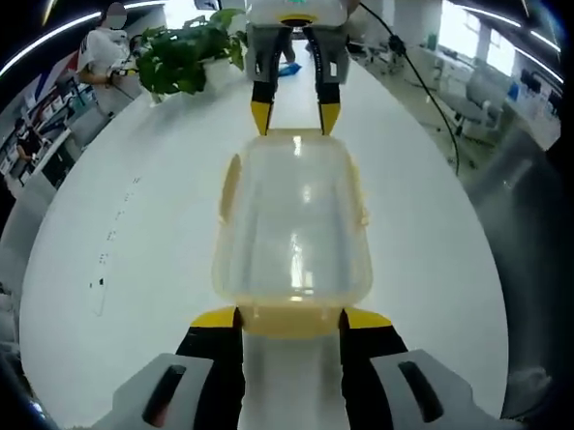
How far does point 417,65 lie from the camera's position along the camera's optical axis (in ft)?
6.924

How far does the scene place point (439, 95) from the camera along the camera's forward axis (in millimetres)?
1242

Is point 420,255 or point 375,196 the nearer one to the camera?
point 420,255

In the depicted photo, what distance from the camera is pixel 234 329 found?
0.081m

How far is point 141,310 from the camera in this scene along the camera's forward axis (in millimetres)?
186

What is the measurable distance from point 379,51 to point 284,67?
3592mm

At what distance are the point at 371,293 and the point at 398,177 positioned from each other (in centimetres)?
18.2

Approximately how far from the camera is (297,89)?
0.481 metres

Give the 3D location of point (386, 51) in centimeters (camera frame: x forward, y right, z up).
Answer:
(253.4, 183.4, 300.8)

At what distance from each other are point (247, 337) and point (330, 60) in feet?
0.916

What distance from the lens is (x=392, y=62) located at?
2640mm

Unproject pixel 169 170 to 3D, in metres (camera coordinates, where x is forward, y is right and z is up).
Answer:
(0.326, -0.214, 0.081)

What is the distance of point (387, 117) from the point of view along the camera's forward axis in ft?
1.243

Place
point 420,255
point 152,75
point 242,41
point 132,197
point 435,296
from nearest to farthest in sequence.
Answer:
point 435,296 → point 420,255 → point 132,197 → point 152,75 → point 242,41

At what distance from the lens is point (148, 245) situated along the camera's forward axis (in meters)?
0.239

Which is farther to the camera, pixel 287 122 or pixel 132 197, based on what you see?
pixel 287 122

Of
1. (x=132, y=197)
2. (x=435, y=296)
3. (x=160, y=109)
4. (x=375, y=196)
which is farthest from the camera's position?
(x=160, y=109)

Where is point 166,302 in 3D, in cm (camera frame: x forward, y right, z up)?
(19.3, -14.1, -10.3)

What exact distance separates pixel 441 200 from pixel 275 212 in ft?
0.815

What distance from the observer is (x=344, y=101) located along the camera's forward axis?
16.67 inches

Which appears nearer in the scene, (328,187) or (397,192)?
(328,187)

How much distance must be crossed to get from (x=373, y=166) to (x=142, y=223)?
36.8 cm

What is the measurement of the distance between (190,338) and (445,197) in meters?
0.345
